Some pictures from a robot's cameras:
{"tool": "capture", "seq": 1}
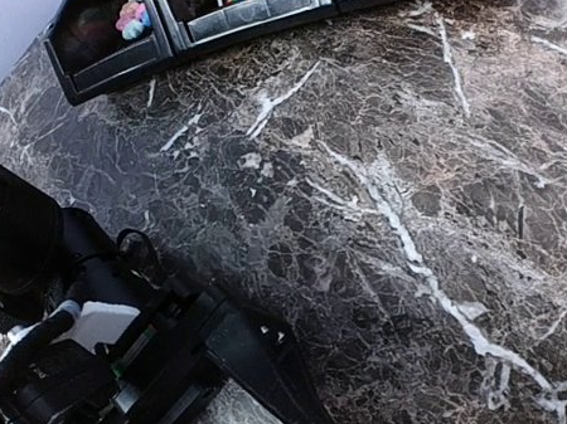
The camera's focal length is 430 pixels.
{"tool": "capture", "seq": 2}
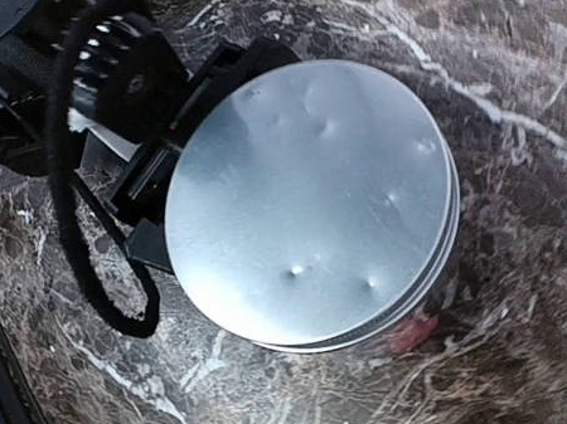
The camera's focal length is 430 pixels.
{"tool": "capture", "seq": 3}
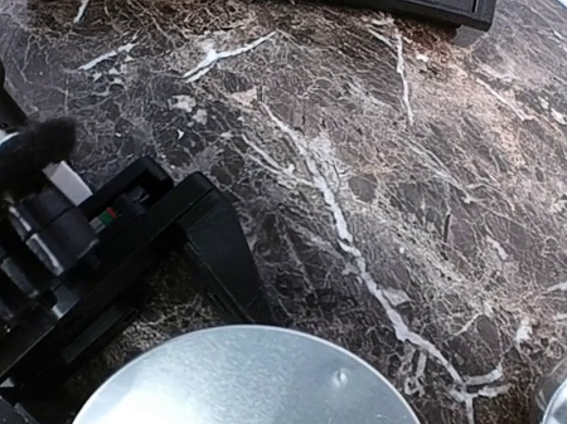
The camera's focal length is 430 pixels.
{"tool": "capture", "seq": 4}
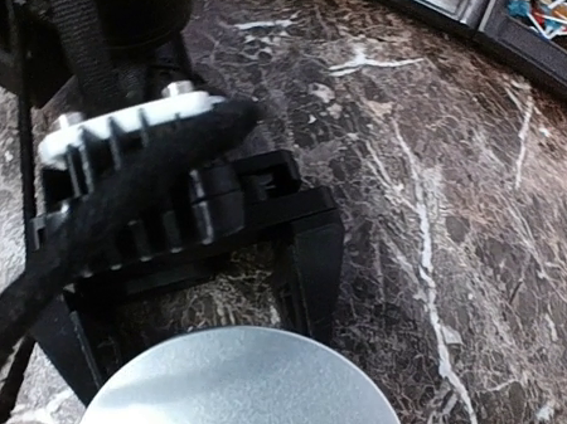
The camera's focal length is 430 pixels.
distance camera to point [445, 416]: 184 millimeters.
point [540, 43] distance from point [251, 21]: 199 millimeters.
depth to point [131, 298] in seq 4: 185 millimeters.
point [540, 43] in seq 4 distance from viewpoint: 243 millimeters.
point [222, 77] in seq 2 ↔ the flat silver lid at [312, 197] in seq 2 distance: 96 millimeters.
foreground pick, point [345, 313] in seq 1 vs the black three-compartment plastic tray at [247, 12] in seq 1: Point [345, 313] in seq 1.
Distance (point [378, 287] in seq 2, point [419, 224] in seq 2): 18 millimeters.
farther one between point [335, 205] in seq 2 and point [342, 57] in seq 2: Point [342, 57] in seq 2.
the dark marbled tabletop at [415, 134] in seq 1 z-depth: 230 millimeters.
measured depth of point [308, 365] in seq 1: 203 millimeters.
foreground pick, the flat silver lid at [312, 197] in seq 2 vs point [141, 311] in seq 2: The flat silver lid at [312, 197] in seq 2.
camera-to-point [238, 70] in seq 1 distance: 308 millimeters.
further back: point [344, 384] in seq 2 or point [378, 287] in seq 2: Point [344, 384] in seq 2.
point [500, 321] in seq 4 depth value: 207 millimeters.
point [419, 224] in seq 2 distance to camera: 102 millimeters.
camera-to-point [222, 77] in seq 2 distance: 184 millimeters.
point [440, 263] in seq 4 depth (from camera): 217 millimeters.
